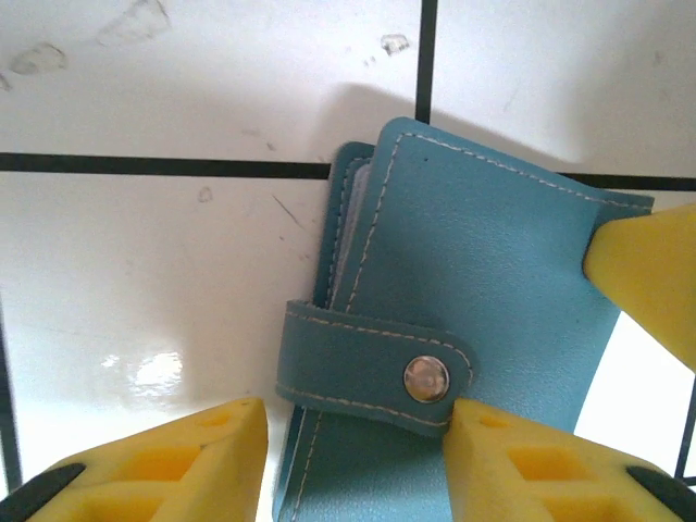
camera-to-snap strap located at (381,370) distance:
9.3 cm
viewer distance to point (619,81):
11.2 cm
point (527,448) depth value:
6.9 cm
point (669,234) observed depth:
8.4 cm
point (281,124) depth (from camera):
10.0 cm
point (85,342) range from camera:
10.2 cm
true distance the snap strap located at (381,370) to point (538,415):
4.8 cm
